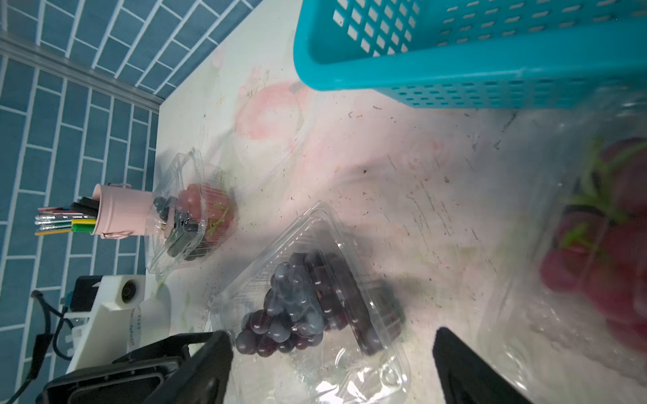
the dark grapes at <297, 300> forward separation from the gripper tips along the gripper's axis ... 7.5cm.
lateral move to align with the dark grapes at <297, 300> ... Left by 2.4cm.
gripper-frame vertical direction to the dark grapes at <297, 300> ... Down.
